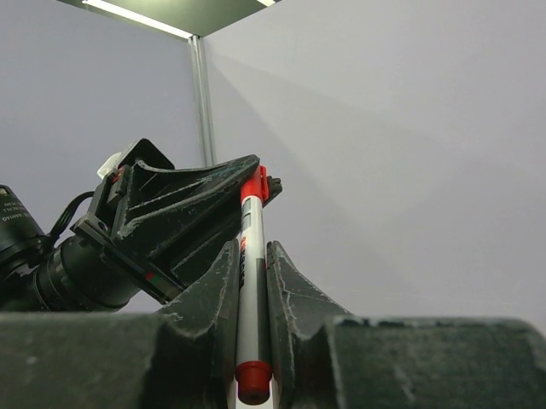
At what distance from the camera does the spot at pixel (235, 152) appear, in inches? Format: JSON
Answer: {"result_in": 40.3}
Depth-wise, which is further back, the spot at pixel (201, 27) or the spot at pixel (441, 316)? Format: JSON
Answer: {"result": "spot at pixel (201, 27)"}
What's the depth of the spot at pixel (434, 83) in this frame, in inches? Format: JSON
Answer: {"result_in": 28.2}
